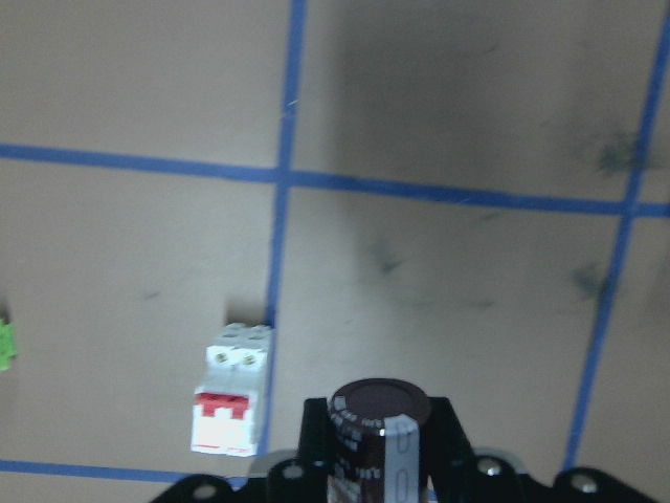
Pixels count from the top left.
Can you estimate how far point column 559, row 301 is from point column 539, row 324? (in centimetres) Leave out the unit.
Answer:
2.1
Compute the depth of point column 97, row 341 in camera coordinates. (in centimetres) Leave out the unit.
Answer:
34.0
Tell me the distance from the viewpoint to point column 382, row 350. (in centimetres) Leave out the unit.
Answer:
34.9
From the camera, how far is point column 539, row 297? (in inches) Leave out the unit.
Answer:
13.5
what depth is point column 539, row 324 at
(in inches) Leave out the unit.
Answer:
13.7
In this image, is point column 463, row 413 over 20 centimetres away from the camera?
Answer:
Yes.
